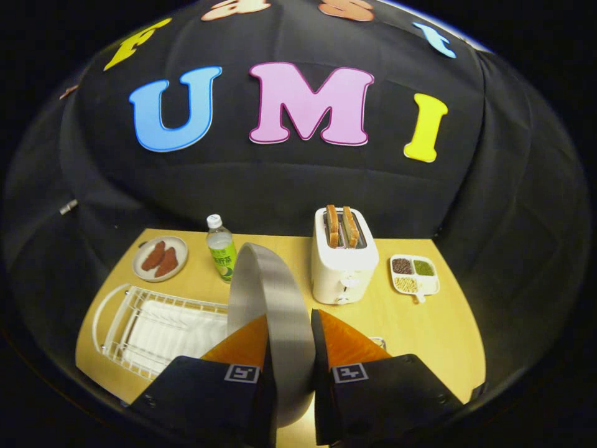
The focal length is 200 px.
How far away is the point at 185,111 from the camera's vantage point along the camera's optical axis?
1.375 ft

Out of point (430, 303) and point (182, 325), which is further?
point (430, 303)

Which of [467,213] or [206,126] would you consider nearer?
[206,126]

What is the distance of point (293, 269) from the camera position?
1.703ft

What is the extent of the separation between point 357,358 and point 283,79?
1.984ft

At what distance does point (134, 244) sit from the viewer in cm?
54.8

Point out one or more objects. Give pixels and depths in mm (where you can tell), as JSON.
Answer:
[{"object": "white wire dish rack", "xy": [157, 326]}, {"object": "bottle", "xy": [221, 249], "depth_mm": 395}, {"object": "wooden table", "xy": [443, 336], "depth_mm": 316}, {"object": "grey plate", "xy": [268, 292]}, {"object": "white toaster", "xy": [342, 264], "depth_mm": 351}]

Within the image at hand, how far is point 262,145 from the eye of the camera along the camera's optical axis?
52.4cm

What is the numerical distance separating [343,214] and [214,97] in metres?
0.496

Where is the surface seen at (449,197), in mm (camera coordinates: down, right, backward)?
(-139, 650, -695)

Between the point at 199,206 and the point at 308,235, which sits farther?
the point at 308,235

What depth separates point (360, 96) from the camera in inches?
17.35

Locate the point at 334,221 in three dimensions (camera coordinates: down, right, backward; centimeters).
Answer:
(-0.5, 7.1, -39.2)

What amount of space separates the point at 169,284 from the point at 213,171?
0.390 m

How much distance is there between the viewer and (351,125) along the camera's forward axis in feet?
1.642

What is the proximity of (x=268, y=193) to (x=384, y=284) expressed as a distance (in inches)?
17.78

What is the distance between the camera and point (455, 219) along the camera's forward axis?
2.393 feet

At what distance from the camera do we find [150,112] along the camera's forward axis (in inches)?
15.38
